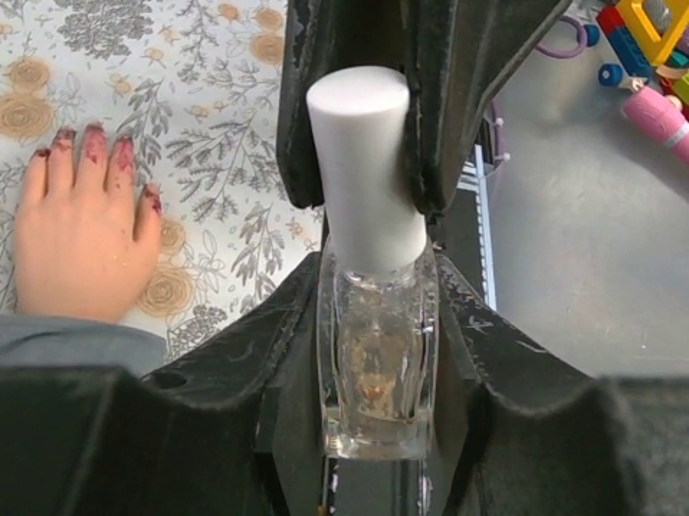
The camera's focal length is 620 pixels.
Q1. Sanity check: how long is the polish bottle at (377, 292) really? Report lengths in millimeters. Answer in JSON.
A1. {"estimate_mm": 67}

